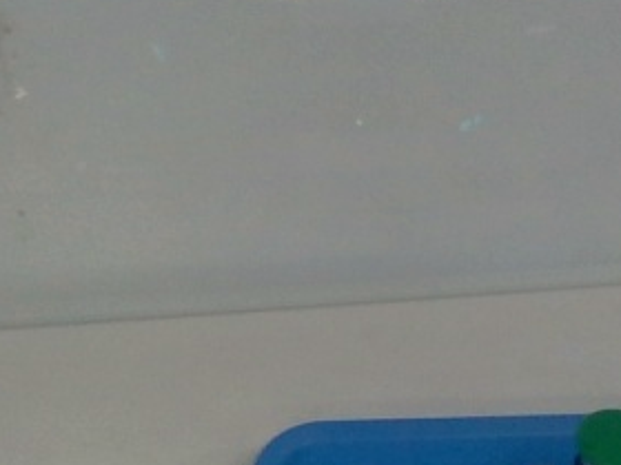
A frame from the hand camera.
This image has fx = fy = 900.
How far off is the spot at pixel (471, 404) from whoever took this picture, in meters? 0.500 meters
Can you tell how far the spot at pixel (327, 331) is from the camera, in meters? 0.554 meters
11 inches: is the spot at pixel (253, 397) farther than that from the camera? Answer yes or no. yes
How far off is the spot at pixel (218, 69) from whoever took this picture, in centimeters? 53.3 centimeters
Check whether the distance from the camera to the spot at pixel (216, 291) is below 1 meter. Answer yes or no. yes
